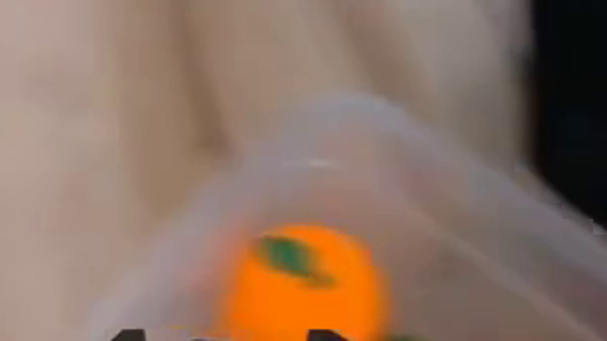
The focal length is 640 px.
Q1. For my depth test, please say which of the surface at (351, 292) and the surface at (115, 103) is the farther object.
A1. surface at (115, 103)

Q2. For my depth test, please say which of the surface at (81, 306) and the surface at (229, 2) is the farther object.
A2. surface at (229, 2)

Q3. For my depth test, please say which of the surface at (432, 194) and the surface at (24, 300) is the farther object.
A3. surface at (432, 194)

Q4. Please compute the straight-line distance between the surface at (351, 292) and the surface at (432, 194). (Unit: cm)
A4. 10.2

